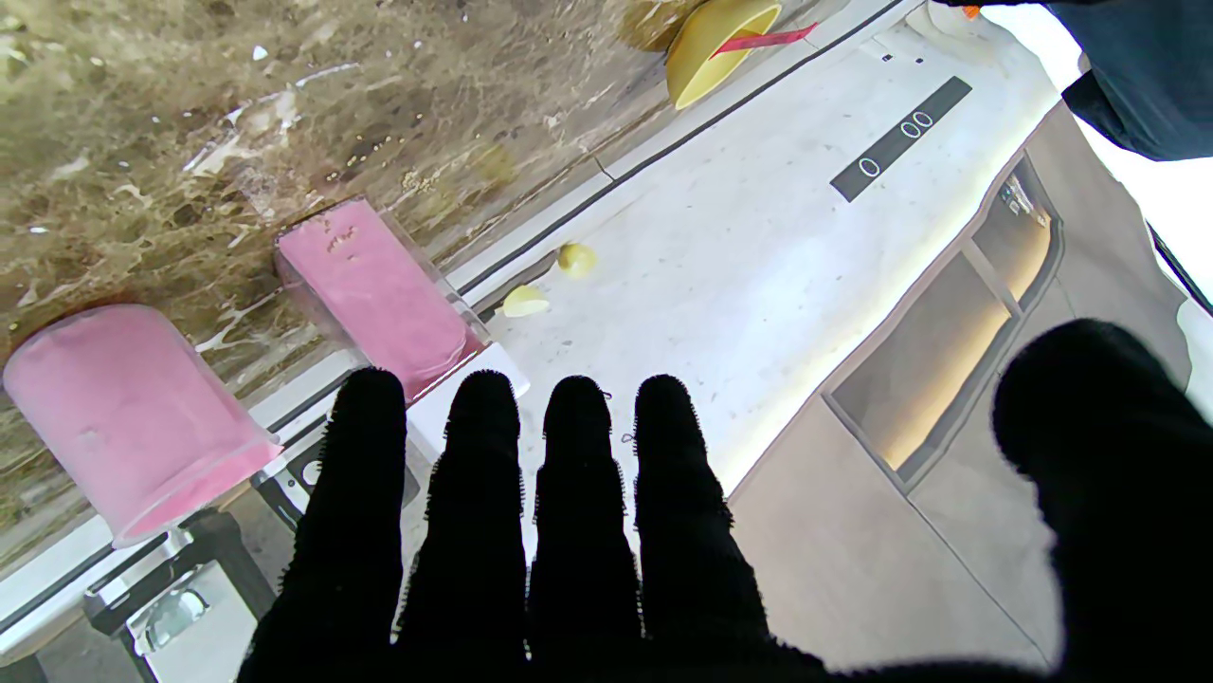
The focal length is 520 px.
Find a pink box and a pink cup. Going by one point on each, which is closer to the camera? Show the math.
Pink box: pixel (378, 294), depth: about 25.7 cm
Pink cup: pixel (128, 418), depth: about 19.1 cm
Comparison: 19.1 < 25.7
Closer to the camera: pink cup
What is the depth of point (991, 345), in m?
0.63
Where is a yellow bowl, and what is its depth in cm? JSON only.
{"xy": [710, 37], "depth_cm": 36.6}
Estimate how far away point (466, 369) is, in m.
0.26
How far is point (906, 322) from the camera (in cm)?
60.7
